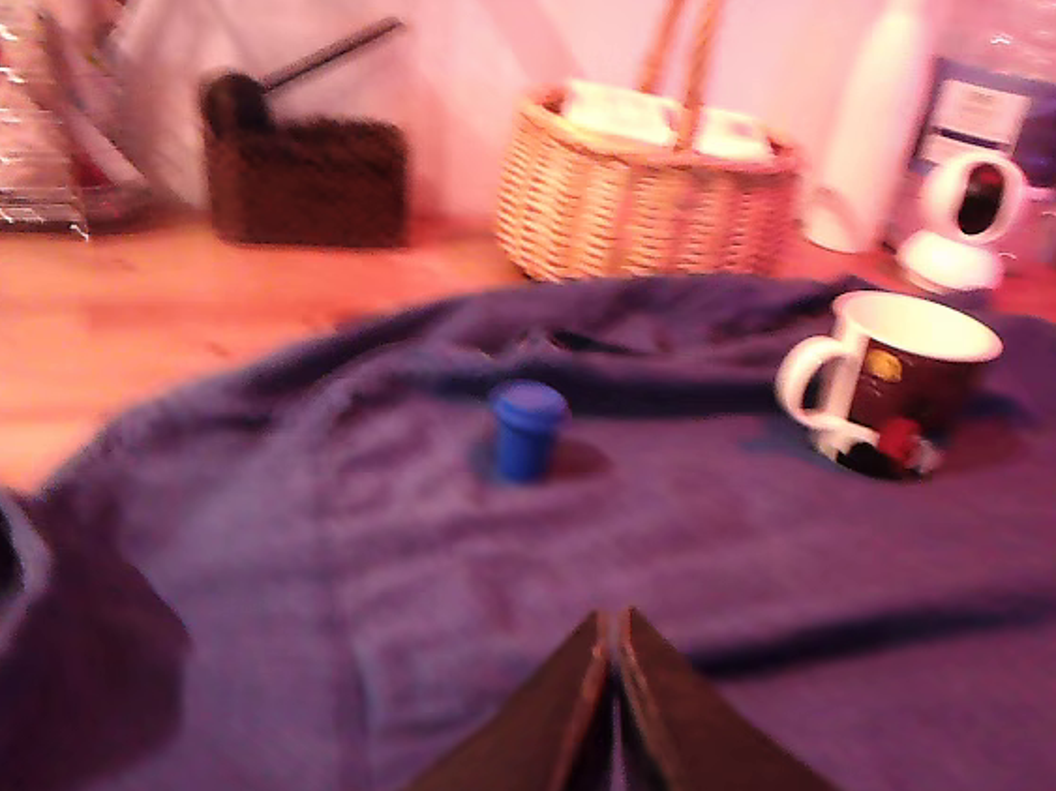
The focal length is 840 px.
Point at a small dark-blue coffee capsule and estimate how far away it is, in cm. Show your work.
Pixel: (528, 430)
Endpoints: (528, 381), (528, 482)
Size in the image = 482 − 381 = 101 px
Actual size ≈ 4.9 cm
Depth = focal length × actual size ÷ size in the image = 840 × 4.9 ÷ 101 = 40.8 cm
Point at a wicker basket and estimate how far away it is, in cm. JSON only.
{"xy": [646, 179], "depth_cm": 55.3}
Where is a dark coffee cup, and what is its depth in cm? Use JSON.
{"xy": [903, 383], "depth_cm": 43.5}
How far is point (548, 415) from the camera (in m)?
0.393
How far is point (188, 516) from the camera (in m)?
0.349
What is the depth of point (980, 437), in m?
0.522
